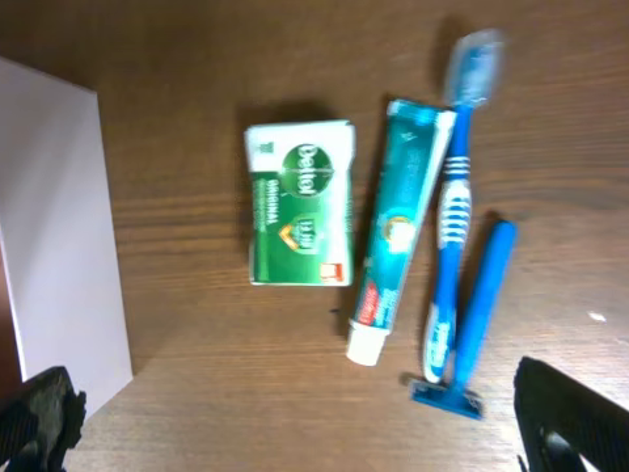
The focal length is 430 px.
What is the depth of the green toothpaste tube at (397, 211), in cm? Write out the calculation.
Real size ≈ 14.9 cm
Edge pixels: (360, 364), (423, 105)
Size in the image = √((423 − 360)² + (364 − 105)²) = 267 px
Depth = focal length × real size ÷ size in the image = 430 × 14.9 ÷ 267 = 24.0 cm
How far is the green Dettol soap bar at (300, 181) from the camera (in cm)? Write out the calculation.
Real size ≈ 8.6 cm
Edge pixels: (300, 123), (300, 283)
Size in the image = 283 − 123 = 160 px
Depth = focal length × real size ÷ size in the image = 430 × 8.6 ÷ 160 = 23.1 cm
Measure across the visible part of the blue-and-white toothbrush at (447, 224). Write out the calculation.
Real size ≈ 18.9 cm
Edge pixels: (423, 371), (479, 31)
Size in the image = √((479 − 423)² + (371 − 31)²) = 345 px
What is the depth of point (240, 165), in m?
0.261
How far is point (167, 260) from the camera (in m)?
0.275
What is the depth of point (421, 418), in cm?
25.7
